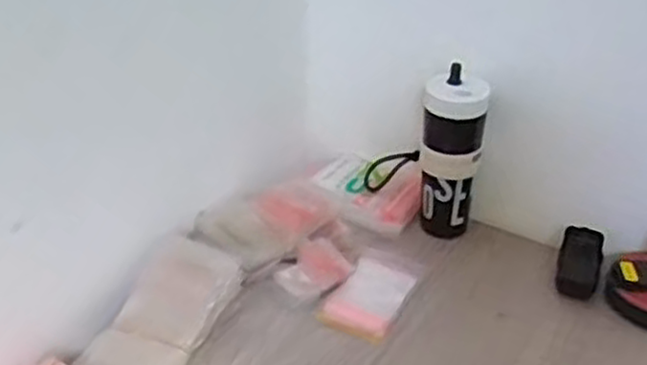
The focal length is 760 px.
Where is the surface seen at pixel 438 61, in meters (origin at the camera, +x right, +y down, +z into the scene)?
(0.163, -0.170, 1.071)

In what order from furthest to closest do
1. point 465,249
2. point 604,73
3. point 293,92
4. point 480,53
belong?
point 293,92
point 465,249
point 480,53
point 604,73

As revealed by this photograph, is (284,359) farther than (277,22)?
No

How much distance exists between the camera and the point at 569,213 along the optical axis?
107.3 cm

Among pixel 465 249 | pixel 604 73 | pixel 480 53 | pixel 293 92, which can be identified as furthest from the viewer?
pixel 293 92

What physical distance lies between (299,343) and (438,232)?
29.8 cm

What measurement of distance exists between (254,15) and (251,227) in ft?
1.180

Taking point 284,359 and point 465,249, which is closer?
point 284,359

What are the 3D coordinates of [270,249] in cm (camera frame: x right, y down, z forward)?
(-7.0, 8.9, 100.5)

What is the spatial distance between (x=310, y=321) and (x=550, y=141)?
0.397m

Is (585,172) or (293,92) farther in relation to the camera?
(293,92)

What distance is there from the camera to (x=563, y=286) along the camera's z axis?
100.5 cm

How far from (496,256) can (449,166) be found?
158mm

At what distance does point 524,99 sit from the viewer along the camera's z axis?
3.249 feet

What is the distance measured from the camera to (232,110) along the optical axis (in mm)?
1284

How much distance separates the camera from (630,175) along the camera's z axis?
3.247ft

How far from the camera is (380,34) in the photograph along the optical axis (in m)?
1.104

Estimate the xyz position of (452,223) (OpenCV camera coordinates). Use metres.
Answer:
(0.187, 0.060, 1.106)

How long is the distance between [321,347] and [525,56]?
0.435 meters

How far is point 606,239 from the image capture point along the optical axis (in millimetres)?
1068

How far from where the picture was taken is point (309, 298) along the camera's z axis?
3.221 feet

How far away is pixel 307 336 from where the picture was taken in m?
0.938

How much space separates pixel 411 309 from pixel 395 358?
0.302 ft
